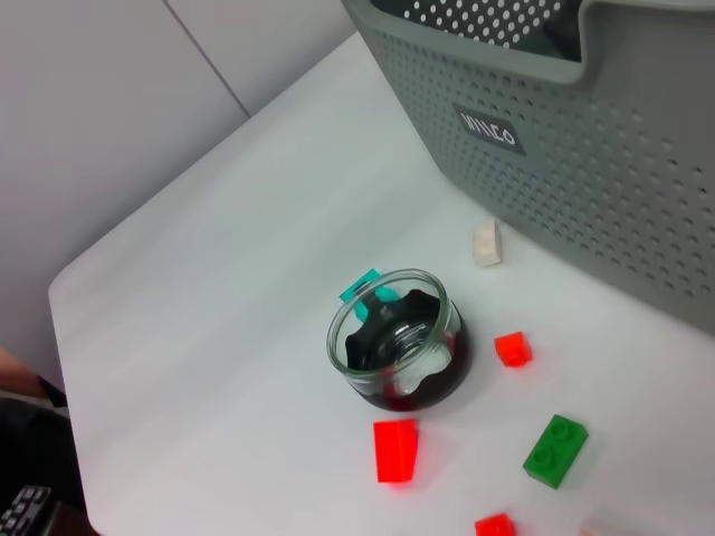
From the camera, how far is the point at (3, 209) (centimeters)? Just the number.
72.0

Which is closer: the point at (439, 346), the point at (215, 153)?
point at (439, 346)

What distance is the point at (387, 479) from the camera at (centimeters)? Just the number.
35.5

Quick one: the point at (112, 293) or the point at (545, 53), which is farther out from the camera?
point at (112, 293)

